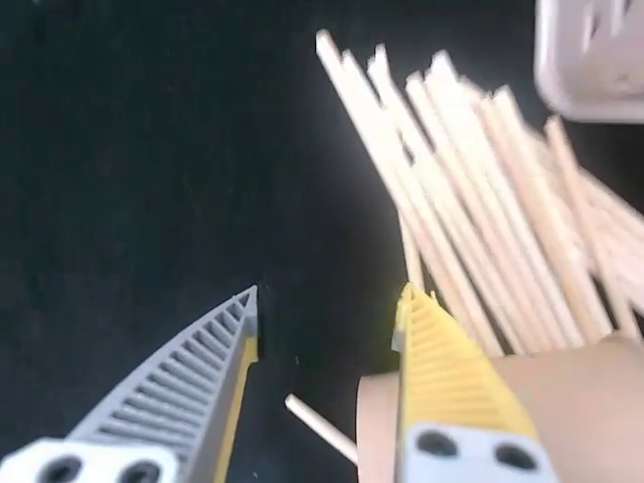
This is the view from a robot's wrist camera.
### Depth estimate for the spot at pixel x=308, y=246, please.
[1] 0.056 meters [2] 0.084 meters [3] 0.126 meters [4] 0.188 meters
[4]

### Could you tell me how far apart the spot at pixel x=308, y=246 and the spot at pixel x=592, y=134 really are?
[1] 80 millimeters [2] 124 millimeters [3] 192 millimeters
[2]

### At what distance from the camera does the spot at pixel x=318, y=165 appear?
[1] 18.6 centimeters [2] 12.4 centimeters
[1]

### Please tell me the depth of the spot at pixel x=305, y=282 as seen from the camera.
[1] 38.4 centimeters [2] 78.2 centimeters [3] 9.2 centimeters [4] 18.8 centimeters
[4]

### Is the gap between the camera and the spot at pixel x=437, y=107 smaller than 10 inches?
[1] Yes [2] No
[1]

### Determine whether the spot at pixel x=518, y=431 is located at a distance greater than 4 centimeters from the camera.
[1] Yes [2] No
[1]

